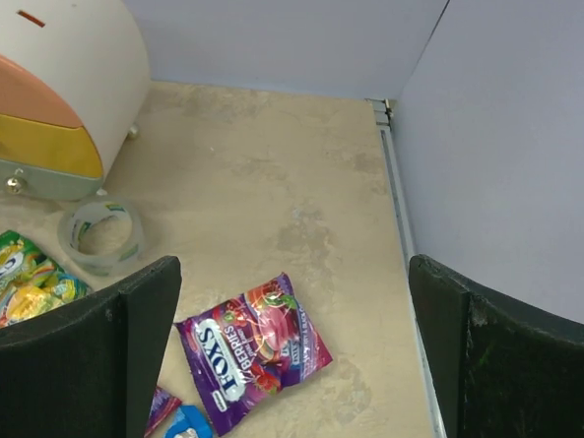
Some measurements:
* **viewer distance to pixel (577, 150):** 13.3 in
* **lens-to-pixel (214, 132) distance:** 25.0 in
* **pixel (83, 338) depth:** 3.3 in
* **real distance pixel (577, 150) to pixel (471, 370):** 13.2 in
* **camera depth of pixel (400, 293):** 21.3 in
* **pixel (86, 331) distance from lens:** 3.3 in
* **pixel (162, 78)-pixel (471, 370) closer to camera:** pixel (471, 370)
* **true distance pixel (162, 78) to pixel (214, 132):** 6.3 in
